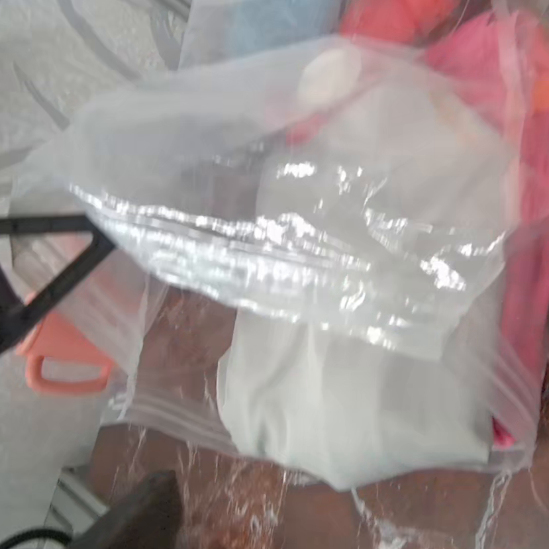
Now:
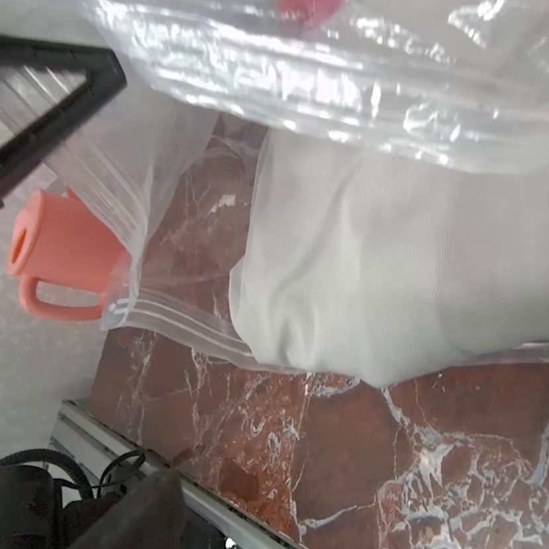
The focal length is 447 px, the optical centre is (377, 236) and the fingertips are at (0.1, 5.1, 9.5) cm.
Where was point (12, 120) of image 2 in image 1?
[32, 279]
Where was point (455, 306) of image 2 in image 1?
[394, 431]
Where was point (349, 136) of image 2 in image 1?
[296, 316]
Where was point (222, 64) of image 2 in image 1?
[198, 261]
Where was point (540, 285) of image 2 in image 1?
[458, 422]
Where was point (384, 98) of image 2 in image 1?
[322, 291]
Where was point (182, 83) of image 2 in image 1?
[166, 269]
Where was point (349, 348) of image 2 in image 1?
[313, 455]
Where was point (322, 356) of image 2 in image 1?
[293, 458]
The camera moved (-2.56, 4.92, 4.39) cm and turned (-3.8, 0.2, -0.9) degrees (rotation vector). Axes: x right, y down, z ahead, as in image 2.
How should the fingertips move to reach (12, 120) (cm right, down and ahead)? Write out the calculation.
In image 1: (32, 279)
Lens distortion: small, but non-square pixels can throw off triangulation
Depth: about 18.9 cm
Right of the camera: about -15.4 cm
Down from the camera: about -4.6 cm
From the fingertips = (right, down, depth) - fingertips = (-15.4, -4.6, 18.9) - (0.1, 5.1, 9.5) = (-15.5, -9.7, 9.4) cm
Is that point where the fingertips would close? no
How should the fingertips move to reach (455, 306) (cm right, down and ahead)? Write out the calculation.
In image 1: (394, 431)
Lens distortion: small, but non-square pixels can throw off triangulation
Depth: about 18.1 cm
Right of the camera = (x - centre x) * depth / focal length = (455 - 377) * 18.1 / 447 = 3.2 cm
Down from the camera = (y - centre y) * depth / focal length = (306 - 236) * 18.1 / 447 = 2.8 cm
From the fingertips = (right, down, depth) - fingertips = (3.2, 2.8, 18.1) - (0.1, 5.1, 9.5) = (3.1, -2.3, 8.6) cm
Is that point where the fingertips would close? no
